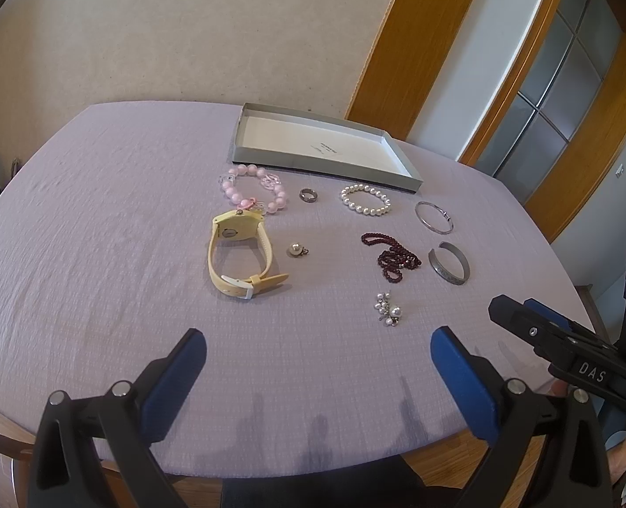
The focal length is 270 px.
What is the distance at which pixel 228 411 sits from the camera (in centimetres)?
15.8

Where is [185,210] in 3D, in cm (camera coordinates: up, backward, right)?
(4.7, -26.6, -13.7)

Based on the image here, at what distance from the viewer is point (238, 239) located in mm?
253

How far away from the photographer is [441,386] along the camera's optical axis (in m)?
0.210

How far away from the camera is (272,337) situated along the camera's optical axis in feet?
0.672

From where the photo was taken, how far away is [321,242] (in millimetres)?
289

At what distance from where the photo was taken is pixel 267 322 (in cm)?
21.2

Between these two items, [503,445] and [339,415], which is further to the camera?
[339,415]

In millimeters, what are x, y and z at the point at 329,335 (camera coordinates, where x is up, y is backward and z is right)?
(-68, -220, 14)

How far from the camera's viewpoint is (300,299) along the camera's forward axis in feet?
0.771

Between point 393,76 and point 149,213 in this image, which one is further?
point 393,76

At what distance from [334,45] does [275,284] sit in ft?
1.625

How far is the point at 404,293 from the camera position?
274 mm

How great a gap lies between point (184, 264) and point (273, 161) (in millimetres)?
193

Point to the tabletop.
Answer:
[78,233]

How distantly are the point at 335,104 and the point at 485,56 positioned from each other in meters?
0.416

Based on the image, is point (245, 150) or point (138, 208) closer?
point (138, 208)

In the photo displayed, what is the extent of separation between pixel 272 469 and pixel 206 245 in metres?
0.200
